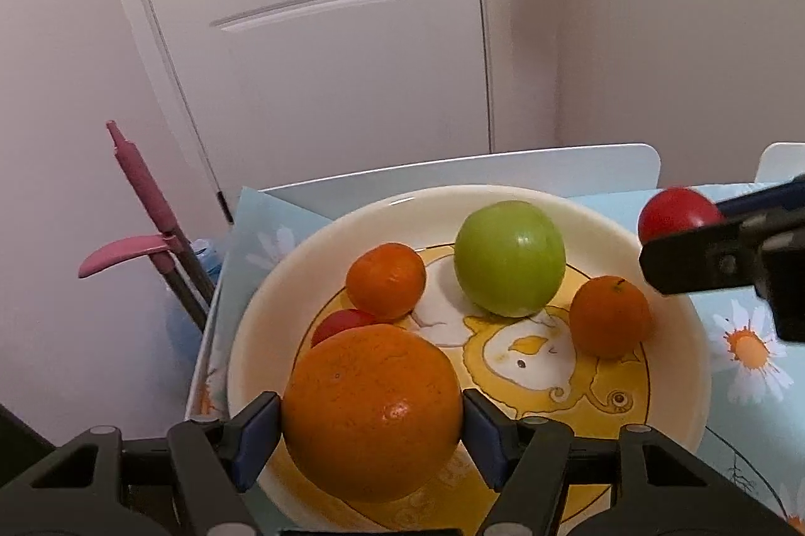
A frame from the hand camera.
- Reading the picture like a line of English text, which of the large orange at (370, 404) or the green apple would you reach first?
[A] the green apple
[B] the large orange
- [B] the large orange
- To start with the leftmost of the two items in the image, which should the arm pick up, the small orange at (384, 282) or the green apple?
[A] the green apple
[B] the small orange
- [B] the small orange
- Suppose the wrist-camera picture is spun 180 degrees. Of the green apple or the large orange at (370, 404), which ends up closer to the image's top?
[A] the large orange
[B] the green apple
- [A] the large orange
